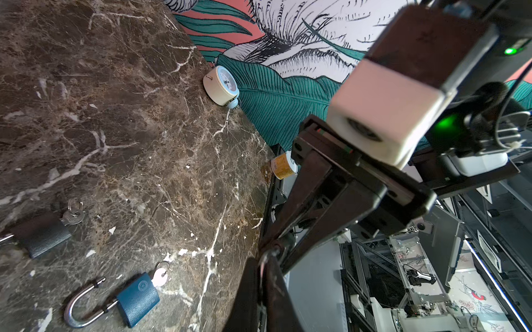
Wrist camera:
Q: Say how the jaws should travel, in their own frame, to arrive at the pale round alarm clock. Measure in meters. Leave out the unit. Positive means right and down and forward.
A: -0.096, -0.044, +0.436
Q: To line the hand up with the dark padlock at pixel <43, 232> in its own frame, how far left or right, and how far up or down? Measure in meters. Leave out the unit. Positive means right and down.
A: -0.203, +0.048
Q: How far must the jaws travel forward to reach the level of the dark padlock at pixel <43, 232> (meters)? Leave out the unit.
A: 0.070
